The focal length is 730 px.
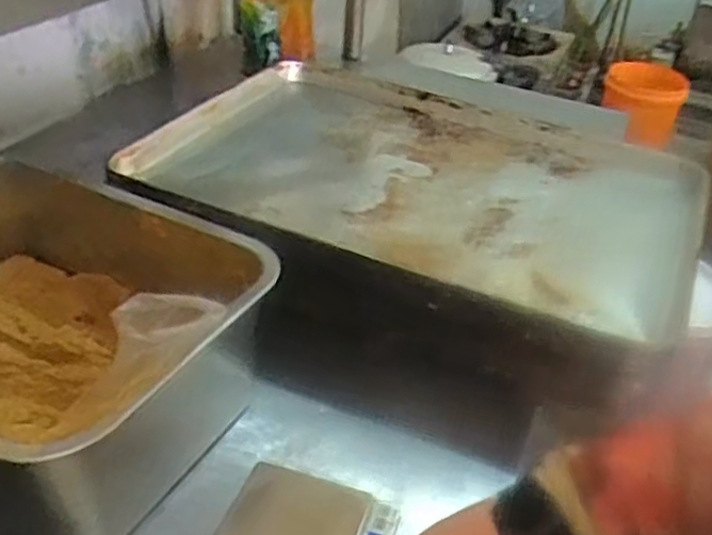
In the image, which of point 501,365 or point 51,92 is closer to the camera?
point 501,365

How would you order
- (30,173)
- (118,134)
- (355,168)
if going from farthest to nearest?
1. (118,134)
2. (355,168)
3. (30,173)

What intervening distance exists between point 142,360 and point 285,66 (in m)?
0.680

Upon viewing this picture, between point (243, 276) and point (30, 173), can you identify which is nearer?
point (243, 276)

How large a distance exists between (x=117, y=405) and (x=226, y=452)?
0.179 meters

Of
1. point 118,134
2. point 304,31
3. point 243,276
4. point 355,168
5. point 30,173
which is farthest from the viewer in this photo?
point 304,31

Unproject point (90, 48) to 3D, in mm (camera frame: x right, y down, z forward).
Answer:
(-405, -335, 1161)

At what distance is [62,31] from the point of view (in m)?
1.097

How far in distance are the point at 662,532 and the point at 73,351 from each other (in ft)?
1.642

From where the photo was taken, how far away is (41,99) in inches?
44.91

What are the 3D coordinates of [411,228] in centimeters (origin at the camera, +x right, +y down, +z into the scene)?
(6.1, -4.1, 77.3)

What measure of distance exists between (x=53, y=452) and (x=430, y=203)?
489 millimetres

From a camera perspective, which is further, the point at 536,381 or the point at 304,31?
the point at 304,31

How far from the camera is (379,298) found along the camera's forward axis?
676 mm

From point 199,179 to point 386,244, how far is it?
21.9 cm

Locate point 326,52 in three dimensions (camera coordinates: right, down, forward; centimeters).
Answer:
(-5.1, -39.2, 134.8)

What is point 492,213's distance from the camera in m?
0.805

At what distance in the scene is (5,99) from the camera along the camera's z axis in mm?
1103

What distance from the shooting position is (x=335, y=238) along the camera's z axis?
76.3 cm

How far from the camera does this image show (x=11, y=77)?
1088 millimetres

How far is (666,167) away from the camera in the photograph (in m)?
0.901

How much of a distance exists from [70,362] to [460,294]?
342 mm

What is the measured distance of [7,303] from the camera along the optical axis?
688 millimetres
